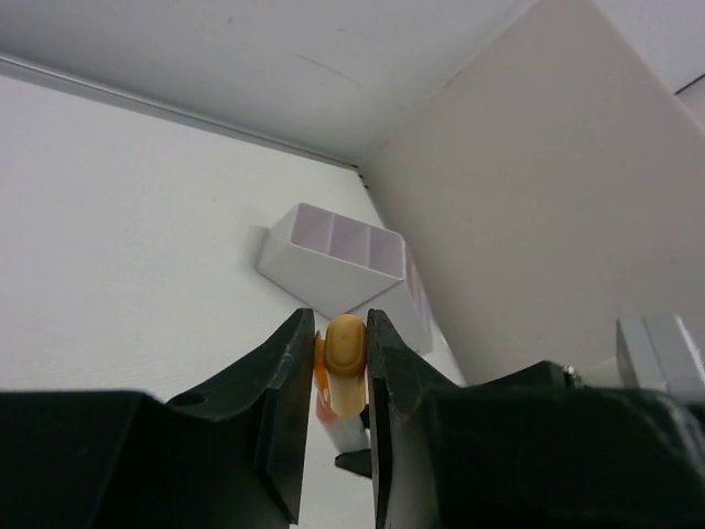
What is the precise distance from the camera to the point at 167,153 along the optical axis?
1.817 ft

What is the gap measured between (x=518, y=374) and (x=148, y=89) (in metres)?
0.62

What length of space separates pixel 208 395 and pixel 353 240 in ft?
1.71

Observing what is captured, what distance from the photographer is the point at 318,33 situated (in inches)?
26.09

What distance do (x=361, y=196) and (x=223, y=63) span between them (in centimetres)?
38.4

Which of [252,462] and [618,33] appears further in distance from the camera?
[618,33]

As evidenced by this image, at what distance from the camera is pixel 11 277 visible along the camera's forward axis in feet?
1.14

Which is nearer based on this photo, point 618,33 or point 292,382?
point 292,382

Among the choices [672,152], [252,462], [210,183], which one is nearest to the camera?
[252,462]

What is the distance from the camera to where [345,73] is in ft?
2.50

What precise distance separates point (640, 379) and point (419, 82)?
32.62 inches

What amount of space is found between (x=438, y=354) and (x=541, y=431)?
0.82 meters

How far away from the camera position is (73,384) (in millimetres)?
343

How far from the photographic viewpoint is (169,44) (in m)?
0.56

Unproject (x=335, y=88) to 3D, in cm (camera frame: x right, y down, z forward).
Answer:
(-3.7, -33.2, 78.7)

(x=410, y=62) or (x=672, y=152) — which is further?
(x=410, y=62)

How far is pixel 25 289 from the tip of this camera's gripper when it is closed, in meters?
0.33

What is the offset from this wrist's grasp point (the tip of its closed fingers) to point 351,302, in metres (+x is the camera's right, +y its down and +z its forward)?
(0.001, 0.029, 0.449)

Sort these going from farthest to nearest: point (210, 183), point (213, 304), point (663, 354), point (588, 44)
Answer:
point (588, 44) > point (210, 183) > point (213, 304) > point (663, 354)

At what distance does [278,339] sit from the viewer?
0.368 feet

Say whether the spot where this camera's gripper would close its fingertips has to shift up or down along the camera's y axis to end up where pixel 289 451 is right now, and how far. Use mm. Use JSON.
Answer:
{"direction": "down", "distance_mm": 27}

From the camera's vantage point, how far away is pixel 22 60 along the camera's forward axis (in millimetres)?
479

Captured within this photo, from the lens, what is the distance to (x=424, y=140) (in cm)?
96.1

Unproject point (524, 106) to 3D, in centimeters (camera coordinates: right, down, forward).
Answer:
(33.1, -32.0, 83.5)

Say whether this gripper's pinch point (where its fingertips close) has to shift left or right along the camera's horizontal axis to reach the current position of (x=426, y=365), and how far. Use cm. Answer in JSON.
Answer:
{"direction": "right", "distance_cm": 2.1}

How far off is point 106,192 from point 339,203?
0.44 m

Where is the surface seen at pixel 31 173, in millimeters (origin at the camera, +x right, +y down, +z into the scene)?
(-309, -92, 405)
